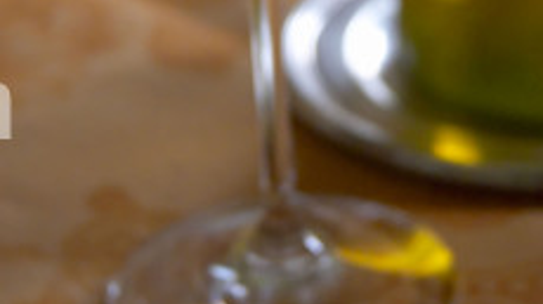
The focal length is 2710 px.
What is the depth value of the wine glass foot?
56.2 centimeters from the camera.

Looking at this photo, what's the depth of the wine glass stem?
Roughly 56.1 centimeters from the viewpoint.

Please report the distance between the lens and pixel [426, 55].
The camera is 62.0 centimeters from pixel [426, 55].

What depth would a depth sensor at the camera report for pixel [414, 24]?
Somewhere near 62.3 centimeters.

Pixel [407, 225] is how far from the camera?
Roughly 57.1 centimeters from the viewpoint.

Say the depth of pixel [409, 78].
Approximately 62.1 centimeters.

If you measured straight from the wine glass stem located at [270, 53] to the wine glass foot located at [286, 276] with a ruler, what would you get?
approx 4.7 centimeters

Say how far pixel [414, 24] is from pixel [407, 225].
Close to 6.5 centimeters.

